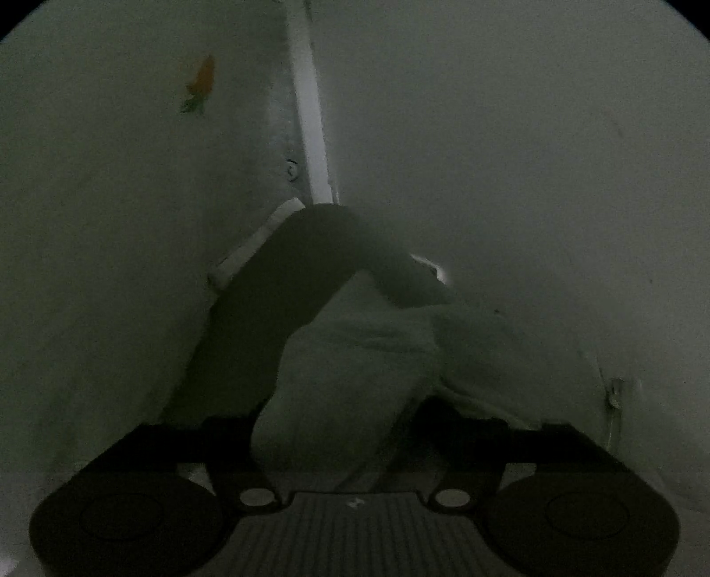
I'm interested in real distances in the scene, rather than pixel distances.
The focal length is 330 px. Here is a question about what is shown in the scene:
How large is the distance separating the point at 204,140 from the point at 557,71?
7.54 inches

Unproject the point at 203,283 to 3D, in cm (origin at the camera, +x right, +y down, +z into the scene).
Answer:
(-9.4, -2.2, 19.2)

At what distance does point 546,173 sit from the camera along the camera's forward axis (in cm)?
15.6

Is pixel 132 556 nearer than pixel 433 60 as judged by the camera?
Yes

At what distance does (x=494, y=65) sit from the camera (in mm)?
131

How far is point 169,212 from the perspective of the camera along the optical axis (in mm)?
150

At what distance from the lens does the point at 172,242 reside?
160 millimetres

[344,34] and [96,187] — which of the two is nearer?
[96,187]

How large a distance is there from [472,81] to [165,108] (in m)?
0.166

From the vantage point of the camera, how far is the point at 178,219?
15.8 cm

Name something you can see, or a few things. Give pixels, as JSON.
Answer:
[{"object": "dark strip", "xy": [284, 284]}]

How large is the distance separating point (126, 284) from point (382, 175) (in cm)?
19.7

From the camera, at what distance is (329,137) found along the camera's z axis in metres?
0.243

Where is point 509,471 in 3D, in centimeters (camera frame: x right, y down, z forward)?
(3.6, 3.5, 6.5)

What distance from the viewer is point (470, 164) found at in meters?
0.188

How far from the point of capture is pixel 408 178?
23.0cm

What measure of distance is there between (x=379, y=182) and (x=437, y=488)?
237mm

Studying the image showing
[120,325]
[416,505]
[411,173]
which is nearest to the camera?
[416,505]
